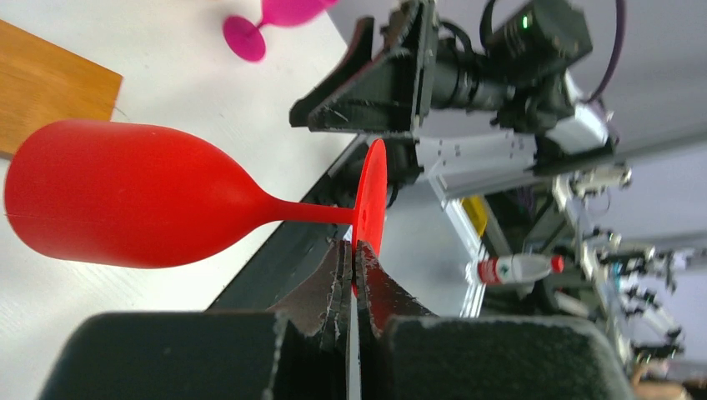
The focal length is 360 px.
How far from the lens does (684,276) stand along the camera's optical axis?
2378 mm

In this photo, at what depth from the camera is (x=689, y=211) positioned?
2.192m

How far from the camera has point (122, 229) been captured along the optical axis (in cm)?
12.8

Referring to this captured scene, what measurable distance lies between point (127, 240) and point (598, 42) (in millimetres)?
786

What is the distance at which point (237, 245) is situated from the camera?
1.557ft

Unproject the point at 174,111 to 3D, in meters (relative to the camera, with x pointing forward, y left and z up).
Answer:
(0.448, 0.229, 0.115)

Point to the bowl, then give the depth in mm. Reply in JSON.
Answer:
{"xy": [125, 196], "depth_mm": 127}

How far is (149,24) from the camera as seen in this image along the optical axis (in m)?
0.446

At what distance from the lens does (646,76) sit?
646mm

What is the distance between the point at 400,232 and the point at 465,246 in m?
0.313

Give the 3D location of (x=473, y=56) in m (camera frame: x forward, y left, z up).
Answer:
(0.333, -0.107, 0.136)

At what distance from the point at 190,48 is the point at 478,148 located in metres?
0.438

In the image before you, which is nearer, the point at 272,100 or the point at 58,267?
the point at 58,267

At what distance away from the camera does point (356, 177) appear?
0.646 meters

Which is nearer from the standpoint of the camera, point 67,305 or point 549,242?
point 67,305

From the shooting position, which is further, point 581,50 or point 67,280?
point 67,280

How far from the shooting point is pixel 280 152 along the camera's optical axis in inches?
22.23

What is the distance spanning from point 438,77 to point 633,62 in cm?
55.5
